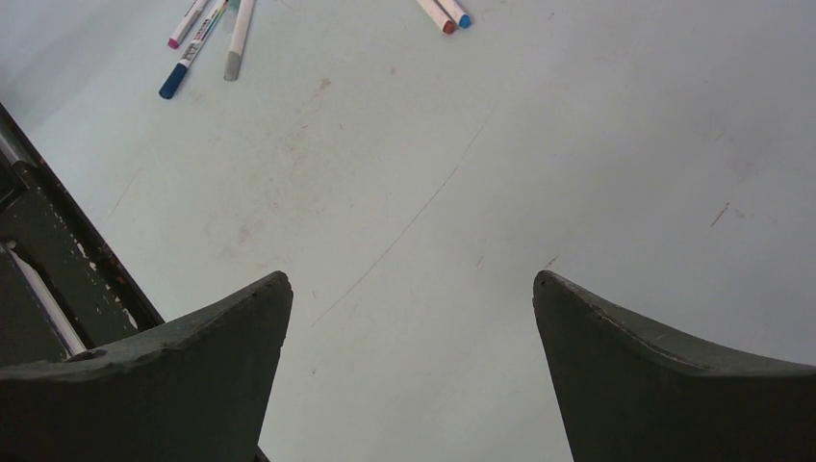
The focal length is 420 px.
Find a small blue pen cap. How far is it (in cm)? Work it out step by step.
Pixel: (179, 71)
Edges: (163, 97), (182, 66)
Size in the image = √((182 - 163)² + (97 - 66)²) = 36 px
Physical size ≈ 4.1 cm
Distance from the camera = focal length · physical size / size in the image = 420 · 4.1 / 36 = 47.8 cm
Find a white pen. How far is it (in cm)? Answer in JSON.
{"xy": [179, 31], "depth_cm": 46.9}
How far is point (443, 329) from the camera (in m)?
0.334
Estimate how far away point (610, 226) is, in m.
0.338
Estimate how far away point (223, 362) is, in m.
0.099
